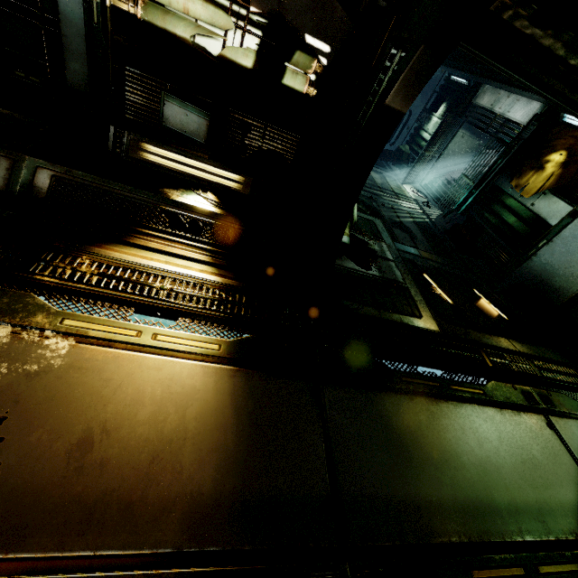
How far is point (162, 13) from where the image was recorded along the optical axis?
385 cm

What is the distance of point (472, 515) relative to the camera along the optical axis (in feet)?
8.89

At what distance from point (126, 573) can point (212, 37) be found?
587 cm

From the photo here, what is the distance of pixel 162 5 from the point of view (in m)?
3.89

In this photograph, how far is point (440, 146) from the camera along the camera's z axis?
12672mm

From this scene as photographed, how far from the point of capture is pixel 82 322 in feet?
8.48

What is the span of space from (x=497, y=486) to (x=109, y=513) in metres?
3.58

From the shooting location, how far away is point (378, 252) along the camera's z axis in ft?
19.2

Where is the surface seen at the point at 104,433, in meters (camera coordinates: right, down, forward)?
(-1.35, 1.06, 2.11)

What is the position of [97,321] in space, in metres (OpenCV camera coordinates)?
(-1.75, 0.29, 2.65)

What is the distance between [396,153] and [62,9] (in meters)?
14.7

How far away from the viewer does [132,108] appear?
15.1 feet

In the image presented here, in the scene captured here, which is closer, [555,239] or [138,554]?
[138,554]

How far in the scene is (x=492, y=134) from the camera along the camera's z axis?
418 inches

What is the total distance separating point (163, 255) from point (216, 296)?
893 mm

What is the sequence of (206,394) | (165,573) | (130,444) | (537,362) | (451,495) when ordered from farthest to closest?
(537,362) > (451,495) > (206,394) > (130,444) > (165,573)

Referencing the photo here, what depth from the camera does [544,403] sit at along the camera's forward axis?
4266 millimetres

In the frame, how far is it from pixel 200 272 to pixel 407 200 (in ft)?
34.5

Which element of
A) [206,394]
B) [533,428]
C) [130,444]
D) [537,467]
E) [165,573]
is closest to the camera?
[165,573]

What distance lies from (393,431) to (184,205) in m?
3.65

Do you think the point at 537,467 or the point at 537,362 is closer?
the point at 537,467

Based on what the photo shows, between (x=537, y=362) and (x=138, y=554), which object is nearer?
(x=138, y=554)

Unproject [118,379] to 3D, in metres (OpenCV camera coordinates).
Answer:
(-1.42, 0.76, 2.41)
